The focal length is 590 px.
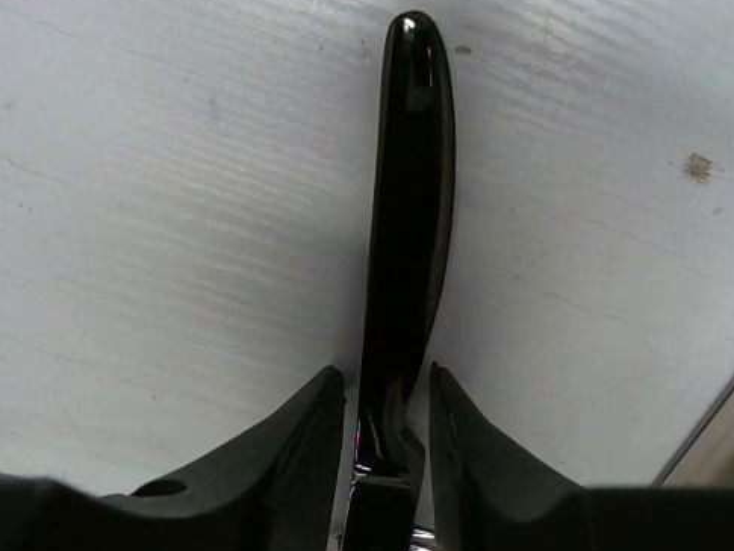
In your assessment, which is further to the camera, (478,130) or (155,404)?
(155,404)

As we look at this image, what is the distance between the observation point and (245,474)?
7.9cm

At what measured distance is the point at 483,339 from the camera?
0.142 meters

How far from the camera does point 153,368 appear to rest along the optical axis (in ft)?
0.501

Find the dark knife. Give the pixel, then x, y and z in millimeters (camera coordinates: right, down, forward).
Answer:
(413, 168), at (10, -22, 124)

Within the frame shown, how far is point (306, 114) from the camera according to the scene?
0.412 feet

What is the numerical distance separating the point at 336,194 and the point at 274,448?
6.1cm

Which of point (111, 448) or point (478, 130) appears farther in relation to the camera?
point (111, 448)

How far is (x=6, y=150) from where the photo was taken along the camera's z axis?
13.4 centimetres

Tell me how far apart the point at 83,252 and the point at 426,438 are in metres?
0.094

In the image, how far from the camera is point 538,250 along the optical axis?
5.20 inches

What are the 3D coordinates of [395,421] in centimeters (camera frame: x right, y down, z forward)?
(0.7, 3.7, 14.6)

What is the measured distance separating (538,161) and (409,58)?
0.034 m

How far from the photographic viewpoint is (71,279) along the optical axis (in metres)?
0.145

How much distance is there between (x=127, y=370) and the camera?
0.504ft

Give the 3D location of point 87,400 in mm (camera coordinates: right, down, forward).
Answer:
(-73, 33, 159)

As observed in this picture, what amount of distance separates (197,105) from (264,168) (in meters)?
0.018

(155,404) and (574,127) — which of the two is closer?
(574,127)
